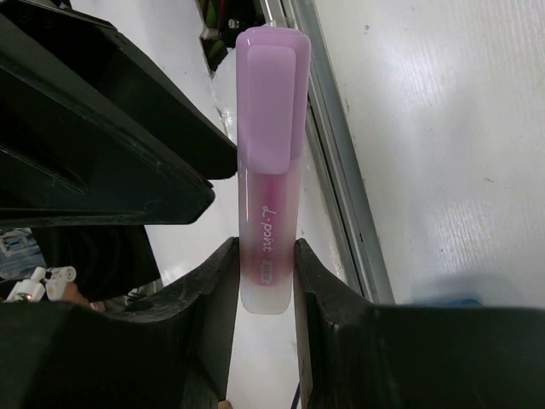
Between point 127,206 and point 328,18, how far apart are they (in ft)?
0.96

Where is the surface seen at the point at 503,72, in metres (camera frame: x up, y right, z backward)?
(0.089, 0.153, -0.226)

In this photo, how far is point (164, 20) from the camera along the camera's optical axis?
0.51 meters

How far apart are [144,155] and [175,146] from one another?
5.4cm

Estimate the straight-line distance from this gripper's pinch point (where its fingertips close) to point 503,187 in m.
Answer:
0.20

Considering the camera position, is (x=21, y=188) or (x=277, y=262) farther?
(x=277, y=262)

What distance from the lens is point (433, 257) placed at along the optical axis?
299mm

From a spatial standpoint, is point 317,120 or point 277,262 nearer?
point 277,262

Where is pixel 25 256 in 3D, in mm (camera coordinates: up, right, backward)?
(-140, -662, -857)

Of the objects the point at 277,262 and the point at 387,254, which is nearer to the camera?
the point at 277,262

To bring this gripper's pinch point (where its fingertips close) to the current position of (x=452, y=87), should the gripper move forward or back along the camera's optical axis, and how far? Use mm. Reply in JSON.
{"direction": "forward", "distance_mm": 102}

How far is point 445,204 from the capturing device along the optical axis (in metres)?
0.28

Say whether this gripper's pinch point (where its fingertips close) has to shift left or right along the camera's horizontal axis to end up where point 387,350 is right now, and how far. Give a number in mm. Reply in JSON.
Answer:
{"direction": "right", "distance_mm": 16}

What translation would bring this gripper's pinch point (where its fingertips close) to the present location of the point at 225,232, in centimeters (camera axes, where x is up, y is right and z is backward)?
(-3.0, -8.4, -40.1)

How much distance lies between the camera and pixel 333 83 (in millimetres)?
327

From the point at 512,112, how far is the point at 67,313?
276mm

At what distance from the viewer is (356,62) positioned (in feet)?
0.99

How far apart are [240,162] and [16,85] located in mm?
66

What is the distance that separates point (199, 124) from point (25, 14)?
6.4cm

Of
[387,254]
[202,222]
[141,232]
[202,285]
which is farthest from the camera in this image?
[141,232]

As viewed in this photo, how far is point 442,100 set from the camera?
0.26 metres

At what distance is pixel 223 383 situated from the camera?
0.10 meters

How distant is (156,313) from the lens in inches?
2.66

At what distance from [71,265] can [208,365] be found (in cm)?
103.2

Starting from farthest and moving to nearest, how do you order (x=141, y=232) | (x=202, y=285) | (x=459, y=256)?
(x=141, y=232) > (x=459, y=256) > (x=202, y=285)

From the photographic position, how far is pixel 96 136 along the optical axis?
0.276ft

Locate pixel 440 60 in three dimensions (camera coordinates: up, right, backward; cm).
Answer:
(10.7, 12.2, -25.2)
